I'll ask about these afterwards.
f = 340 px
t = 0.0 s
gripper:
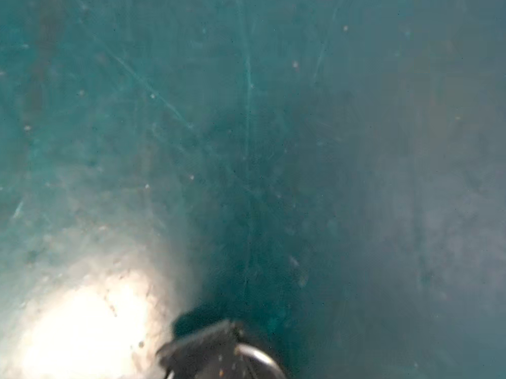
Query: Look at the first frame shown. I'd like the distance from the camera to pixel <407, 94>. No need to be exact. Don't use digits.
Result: Ten centimetres.
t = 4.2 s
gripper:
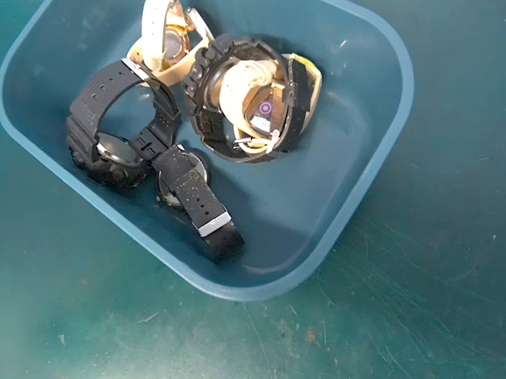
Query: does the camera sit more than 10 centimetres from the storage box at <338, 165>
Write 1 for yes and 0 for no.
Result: 1
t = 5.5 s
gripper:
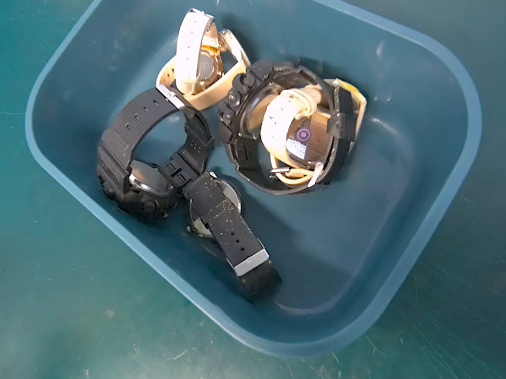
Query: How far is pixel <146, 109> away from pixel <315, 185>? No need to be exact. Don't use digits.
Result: Ten centimetres.
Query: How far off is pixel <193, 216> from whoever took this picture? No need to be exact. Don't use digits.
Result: Twenty-three centimetres.
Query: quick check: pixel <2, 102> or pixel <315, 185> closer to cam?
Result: Pixel <315, 185>.
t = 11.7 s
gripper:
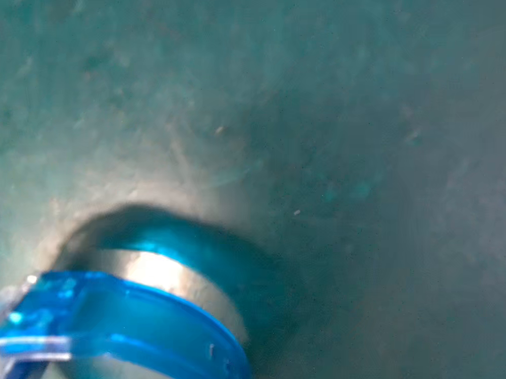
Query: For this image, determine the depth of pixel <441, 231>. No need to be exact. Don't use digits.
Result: Nine centimetres.
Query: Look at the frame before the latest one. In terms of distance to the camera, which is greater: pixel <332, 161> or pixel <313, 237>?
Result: Pixel <313, 237>.
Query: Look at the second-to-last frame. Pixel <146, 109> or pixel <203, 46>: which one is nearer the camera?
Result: Pixel <146, 109>.
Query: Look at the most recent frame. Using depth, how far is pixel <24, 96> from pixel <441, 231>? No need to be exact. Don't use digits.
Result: Eleven centimetres.
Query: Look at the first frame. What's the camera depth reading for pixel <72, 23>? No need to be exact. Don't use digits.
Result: Nine centimetres.
